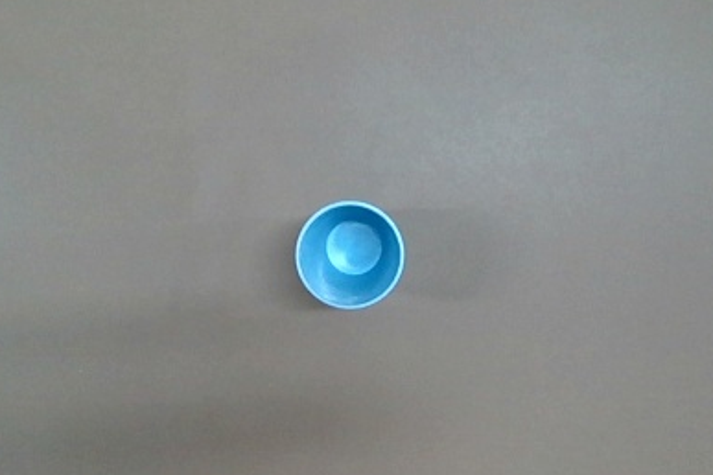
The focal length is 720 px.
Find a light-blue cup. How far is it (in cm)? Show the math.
Position in the image: (347, 245)
Endpoints: (297, 254), (404, 254)
Apparent size = 404 - 297 = 107 px
True size ≈ 8.6 cm
Depth = focal length * true size / apparent size = 720 * 8.6 / 107 = 57.9 cm
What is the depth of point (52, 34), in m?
0.584
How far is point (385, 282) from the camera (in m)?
0.581
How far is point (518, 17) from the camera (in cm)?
58.2
